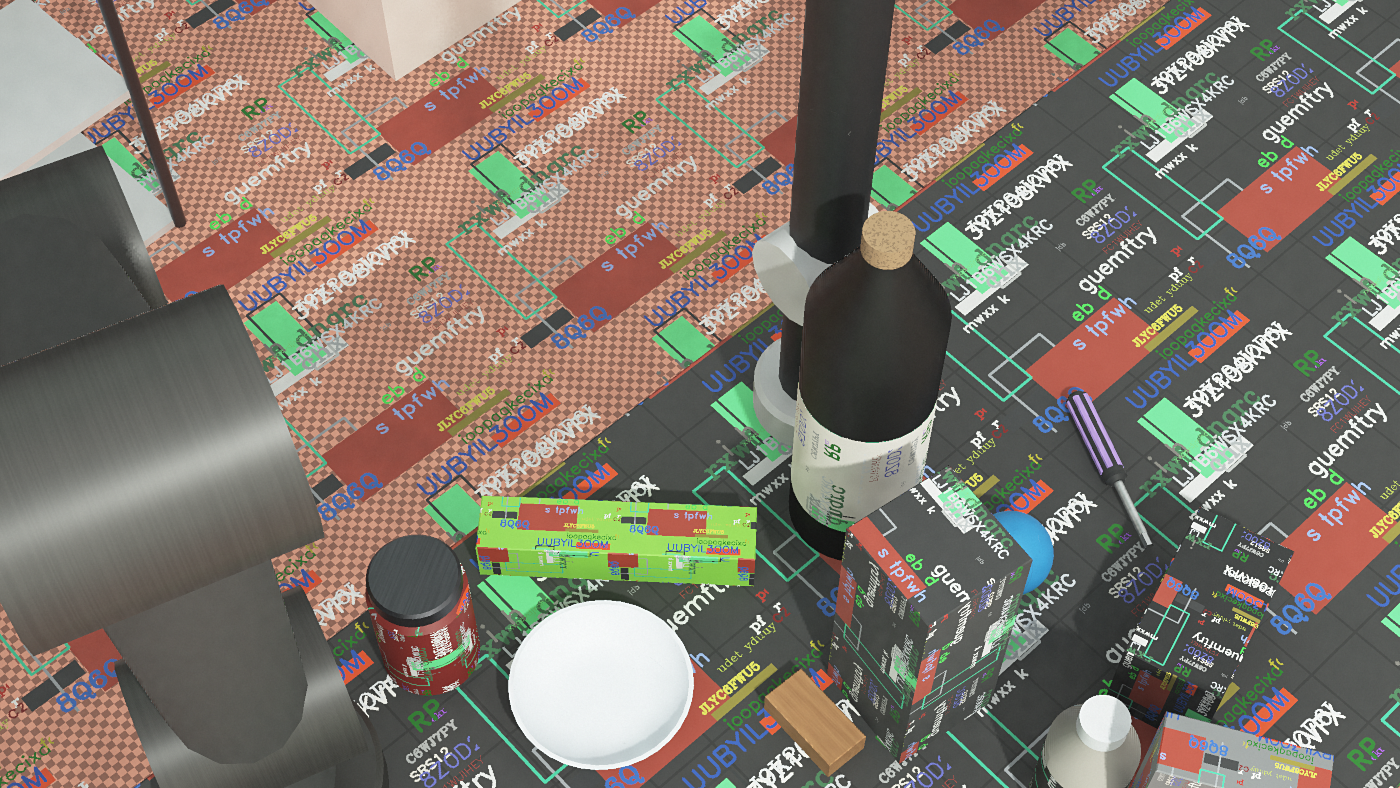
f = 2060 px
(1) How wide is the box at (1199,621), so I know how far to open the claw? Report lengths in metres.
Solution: 0.06 meters.
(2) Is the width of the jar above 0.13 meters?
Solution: Nope.
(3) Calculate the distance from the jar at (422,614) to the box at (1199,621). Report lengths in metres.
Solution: 0.48 meters.
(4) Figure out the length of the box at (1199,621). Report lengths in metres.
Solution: 0.14 meters.
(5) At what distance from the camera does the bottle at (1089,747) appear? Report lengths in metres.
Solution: 1.20 meters.
